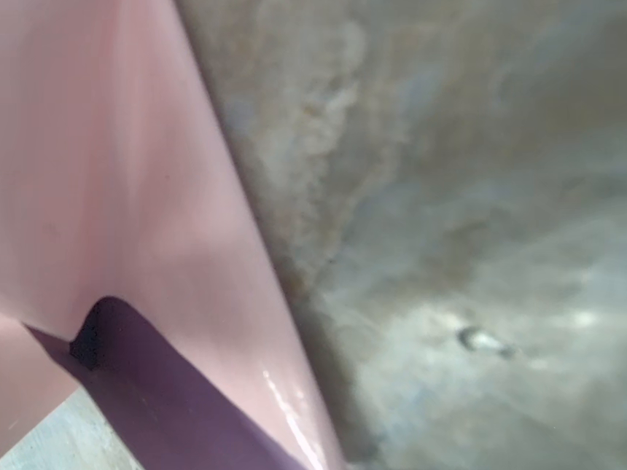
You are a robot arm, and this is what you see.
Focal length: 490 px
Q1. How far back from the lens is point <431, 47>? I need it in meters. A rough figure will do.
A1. 0.06 m.

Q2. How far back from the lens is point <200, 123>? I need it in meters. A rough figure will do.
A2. 0.07 m.

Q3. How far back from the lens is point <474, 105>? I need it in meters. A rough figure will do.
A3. 0.06 m.

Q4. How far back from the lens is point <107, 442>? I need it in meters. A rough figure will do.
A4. 0.18 m.

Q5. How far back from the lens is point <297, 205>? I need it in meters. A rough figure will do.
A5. 0.07 m.

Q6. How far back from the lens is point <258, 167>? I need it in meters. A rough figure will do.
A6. 0.07 m.

